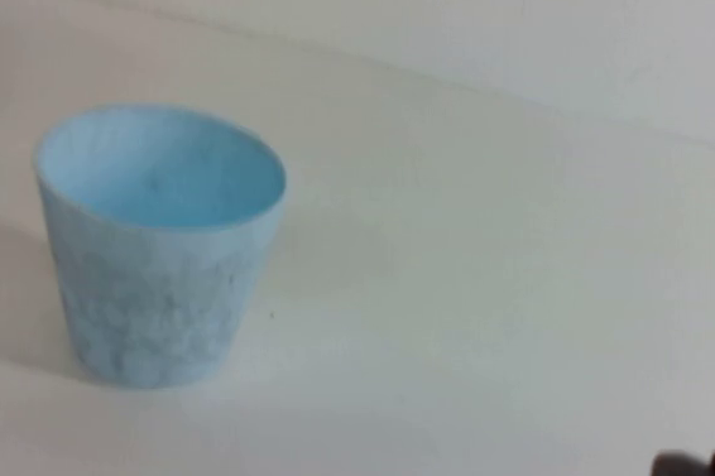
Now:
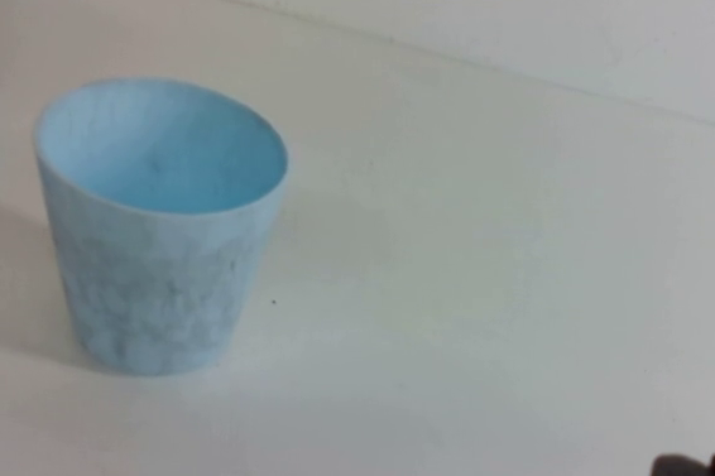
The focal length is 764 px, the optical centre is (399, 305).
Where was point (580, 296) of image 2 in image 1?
[574, 311]
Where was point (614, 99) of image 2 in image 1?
[610, 118]
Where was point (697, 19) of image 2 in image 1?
[691, 40]
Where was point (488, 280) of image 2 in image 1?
[483, 296]
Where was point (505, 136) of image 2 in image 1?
[502, 155]
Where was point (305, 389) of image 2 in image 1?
[300, 402]
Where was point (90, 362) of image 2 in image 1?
[89, 376]
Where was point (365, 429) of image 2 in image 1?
[360, 443]
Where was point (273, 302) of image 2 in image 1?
[270, 316]
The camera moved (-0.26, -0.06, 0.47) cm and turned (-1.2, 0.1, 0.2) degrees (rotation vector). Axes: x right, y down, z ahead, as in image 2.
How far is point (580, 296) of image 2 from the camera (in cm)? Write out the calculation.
In image 1: (574, 311)
Lens distortion: small
Corrected for the turn = (574, 311) rotated by (1.2, -0.1, -0.2) degrees = (573, 294)
Parallax in x = 573 − 580 = -7 px, too small to triangulate
Depth ≈ 39.8 cm
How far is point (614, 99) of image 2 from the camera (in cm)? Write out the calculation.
In image 1: (610, 118)
Lens distortion: small
Corrected for the turn = (610, 118) rotated by (1.2, -0.1, -0.2) degrees = (609, 100)
Parallax in x = 609 − 614 = -5 px, too small to triangulate
Depth ≈ 59.7 cm
